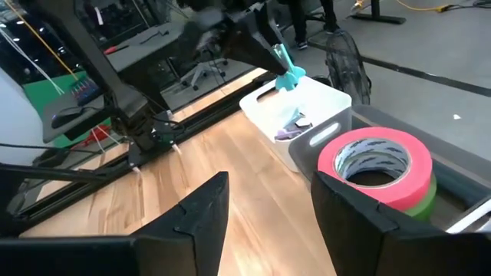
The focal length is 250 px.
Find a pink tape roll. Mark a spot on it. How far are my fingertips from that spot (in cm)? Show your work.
Where the fingertips would meet: at (273, 180), depth: about 10.9 cm
Pink tape roll: at (372, 149), depth: about 32.1 cm
Ahead = object depth - fingertip depth = 32.1 - 10.9 = 21.2 cm
Right of the fingertips: about 14.8 cm
Down from the fingertips: about -0.5 cm
Straight-line distance = sqrt(ahead^2 + right^2 + down^2) = sqrt(21.2^2 + 14.8^2 + (-0.5)^2) = 25.9 cm
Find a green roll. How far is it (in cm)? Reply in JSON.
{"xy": [420, 211], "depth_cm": 25.0}
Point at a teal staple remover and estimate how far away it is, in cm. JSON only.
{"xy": [287, 80], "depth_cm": 30.4}
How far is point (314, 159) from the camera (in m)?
0.385
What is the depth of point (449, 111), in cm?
153.1
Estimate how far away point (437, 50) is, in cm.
204.7
